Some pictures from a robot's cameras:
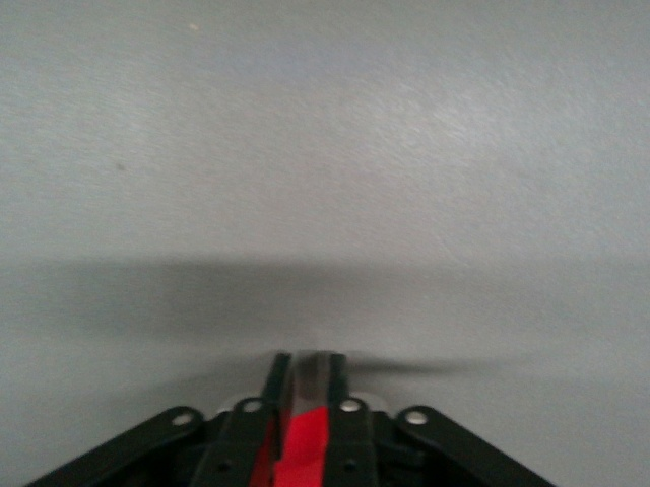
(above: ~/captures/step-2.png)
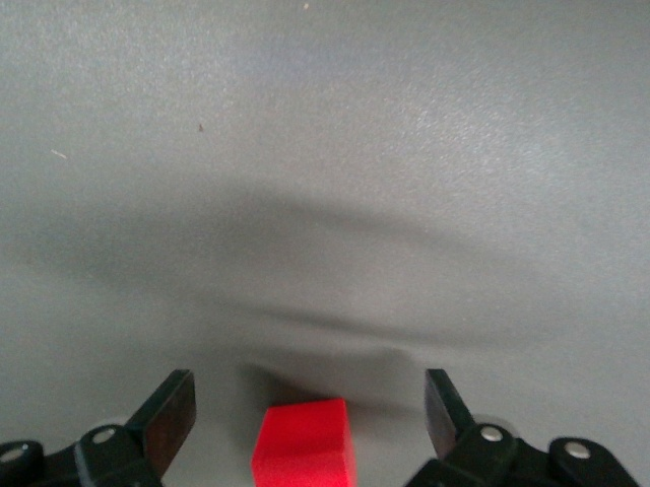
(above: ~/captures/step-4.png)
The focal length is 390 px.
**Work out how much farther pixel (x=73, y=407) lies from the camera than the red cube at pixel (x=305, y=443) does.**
31 millimeters

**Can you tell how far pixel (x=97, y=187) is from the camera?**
162 millimeters

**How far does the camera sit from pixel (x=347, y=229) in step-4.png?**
164 millimeters

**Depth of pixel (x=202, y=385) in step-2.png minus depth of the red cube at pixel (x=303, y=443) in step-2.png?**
22 millimeters

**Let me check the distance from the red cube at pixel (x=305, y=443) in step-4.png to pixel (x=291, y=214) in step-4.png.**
89 millimeters

